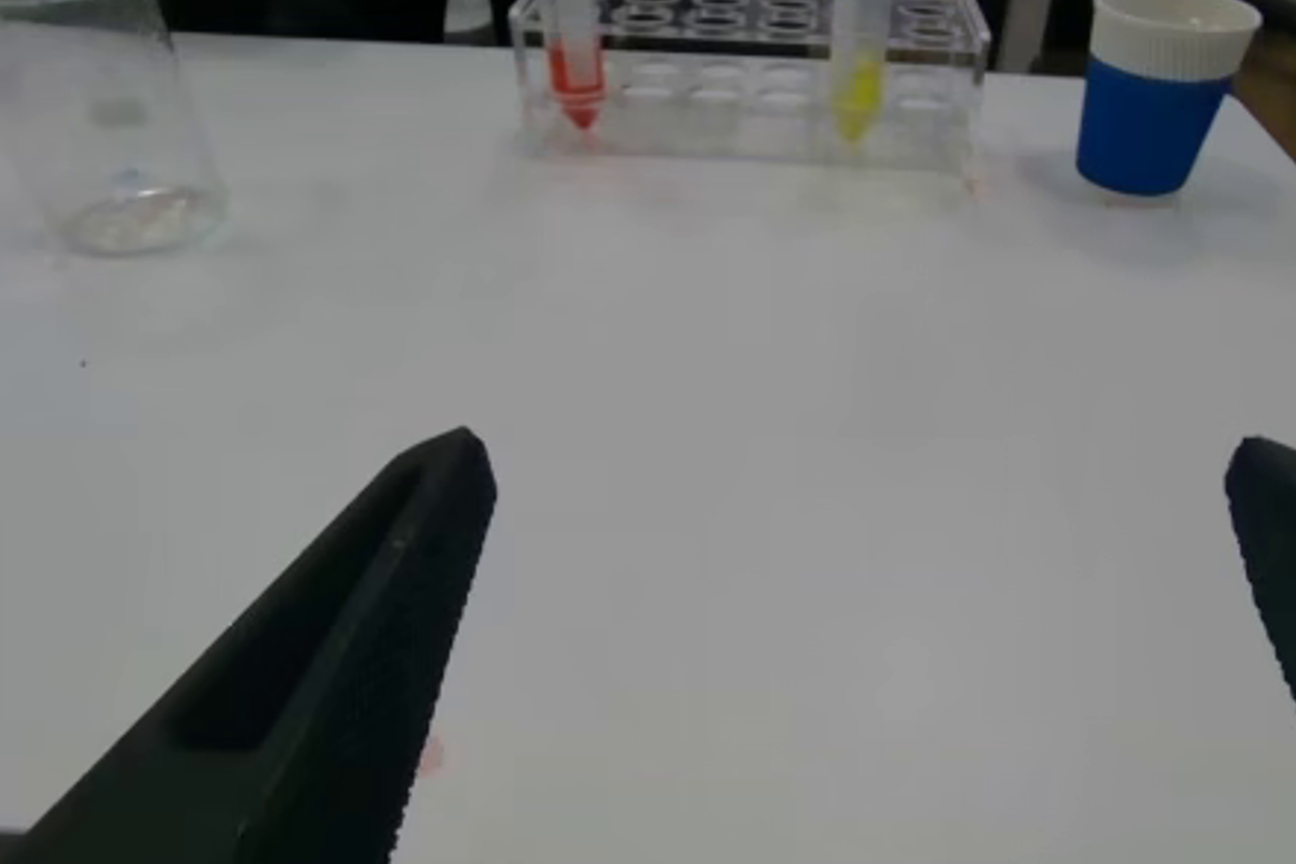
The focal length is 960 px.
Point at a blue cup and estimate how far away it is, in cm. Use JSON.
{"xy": [1171, 30], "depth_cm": 43.4}
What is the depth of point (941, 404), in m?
0.369
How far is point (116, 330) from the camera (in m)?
0.383
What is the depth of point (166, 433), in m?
0.337
